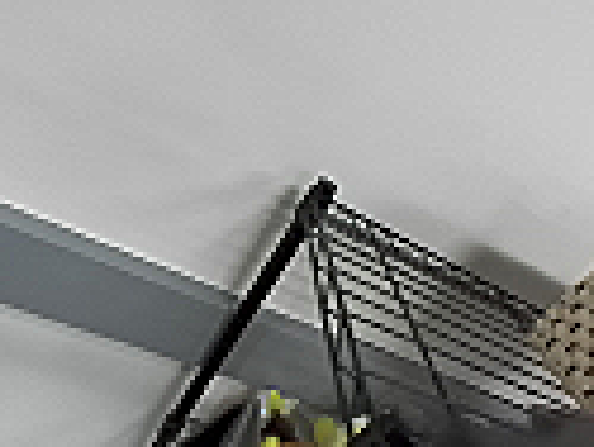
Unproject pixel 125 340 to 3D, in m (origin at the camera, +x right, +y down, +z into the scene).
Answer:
(-0.255, 0.174, 0.641)

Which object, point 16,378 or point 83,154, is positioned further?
point 16,378

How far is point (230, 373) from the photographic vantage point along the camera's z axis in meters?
0.682

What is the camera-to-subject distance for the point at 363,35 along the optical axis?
0.499 metres

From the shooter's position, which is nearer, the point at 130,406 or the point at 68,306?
the point at 68,306

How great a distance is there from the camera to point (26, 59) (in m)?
0.486

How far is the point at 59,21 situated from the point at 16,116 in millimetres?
126

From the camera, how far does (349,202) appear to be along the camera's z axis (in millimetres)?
597

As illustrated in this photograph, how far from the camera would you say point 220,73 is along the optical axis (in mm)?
506

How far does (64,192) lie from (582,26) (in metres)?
0.687

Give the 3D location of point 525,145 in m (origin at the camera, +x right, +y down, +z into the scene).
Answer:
(0.317, -0.109, 0.582)

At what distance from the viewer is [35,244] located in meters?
0.551

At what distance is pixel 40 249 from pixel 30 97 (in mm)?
187

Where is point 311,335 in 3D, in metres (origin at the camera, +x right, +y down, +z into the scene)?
(0.023, 0.178, 0.673)

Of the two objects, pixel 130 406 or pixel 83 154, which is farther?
pixel 130 406

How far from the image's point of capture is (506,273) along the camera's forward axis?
2.252 feet

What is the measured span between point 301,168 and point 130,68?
0.235 m

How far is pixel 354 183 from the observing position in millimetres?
587

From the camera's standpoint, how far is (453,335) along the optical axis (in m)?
0.709

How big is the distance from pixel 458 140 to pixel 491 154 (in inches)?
2.24

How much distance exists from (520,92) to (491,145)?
0.073 metres
